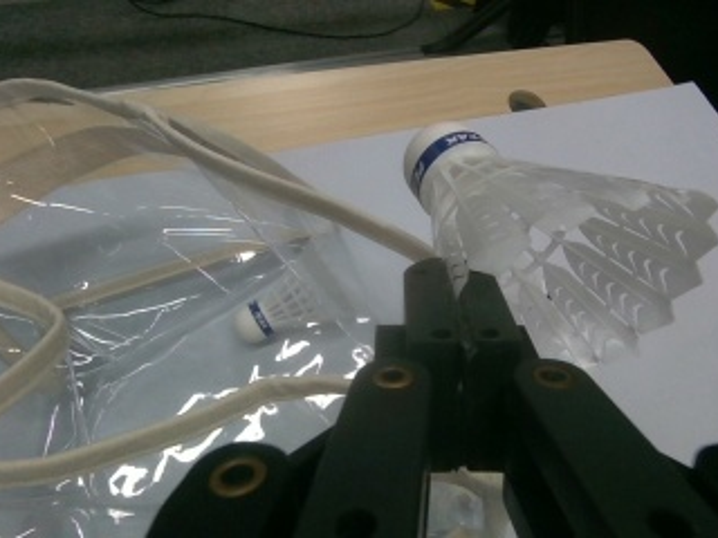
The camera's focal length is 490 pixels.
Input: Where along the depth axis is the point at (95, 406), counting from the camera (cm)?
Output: It's roughly 31.2 cm from the lens.
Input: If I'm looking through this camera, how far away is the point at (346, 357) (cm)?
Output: 35.3 cm or so.
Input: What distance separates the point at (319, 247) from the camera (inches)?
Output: Roughly 15.1 in.
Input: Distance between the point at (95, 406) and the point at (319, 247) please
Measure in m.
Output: Close to 0.181 m.
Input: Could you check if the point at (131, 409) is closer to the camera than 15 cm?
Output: No
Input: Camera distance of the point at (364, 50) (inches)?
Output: 55.8 in.
